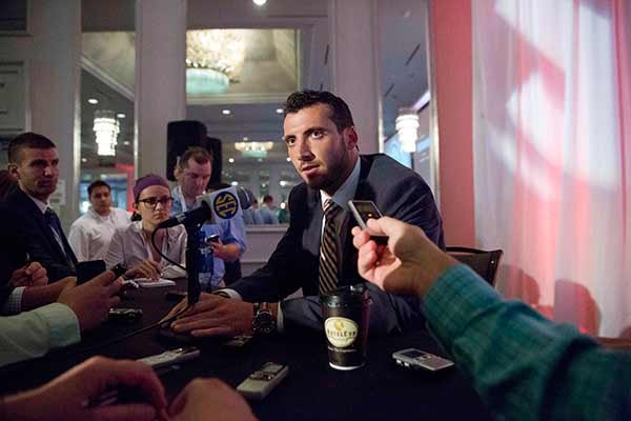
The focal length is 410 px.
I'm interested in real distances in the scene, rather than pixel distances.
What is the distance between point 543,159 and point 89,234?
3.65m

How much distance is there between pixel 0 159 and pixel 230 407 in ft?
14.7

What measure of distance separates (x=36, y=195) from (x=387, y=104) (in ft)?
9.45

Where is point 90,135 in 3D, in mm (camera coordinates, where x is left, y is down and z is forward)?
(2208, -740, 4016)

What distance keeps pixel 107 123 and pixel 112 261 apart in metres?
2.06

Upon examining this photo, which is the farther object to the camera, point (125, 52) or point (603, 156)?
point (125, 52)

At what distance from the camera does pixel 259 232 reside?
3.85 meters

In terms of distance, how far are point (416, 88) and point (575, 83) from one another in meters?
1.71

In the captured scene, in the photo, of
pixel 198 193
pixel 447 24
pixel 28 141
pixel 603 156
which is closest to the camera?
pixel 603 156

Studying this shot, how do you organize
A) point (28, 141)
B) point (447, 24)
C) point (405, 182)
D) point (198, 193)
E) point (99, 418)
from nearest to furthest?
point (99, 418), point (405, 182), point (28, 141), point (198, 193), point (447, 24)

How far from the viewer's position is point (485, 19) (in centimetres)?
306

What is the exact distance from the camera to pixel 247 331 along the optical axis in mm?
1088

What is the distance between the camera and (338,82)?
3689 millimetres

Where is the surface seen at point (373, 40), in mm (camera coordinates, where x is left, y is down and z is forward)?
(-529, -1539, 3699)

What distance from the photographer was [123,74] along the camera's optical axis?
3.79m

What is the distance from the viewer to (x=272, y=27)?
3.90m

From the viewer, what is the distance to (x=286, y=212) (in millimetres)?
3701

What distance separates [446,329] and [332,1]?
3784 millimetres

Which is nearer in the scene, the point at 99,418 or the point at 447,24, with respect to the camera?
the point at 99,418

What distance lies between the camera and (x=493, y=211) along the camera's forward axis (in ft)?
9.73

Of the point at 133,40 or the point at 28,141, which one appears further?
the point at 133,40

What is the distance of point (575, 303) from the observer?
2.26 meters

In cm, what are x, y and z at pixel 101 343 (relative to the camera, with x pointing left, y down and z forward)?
(54, 34, 104)
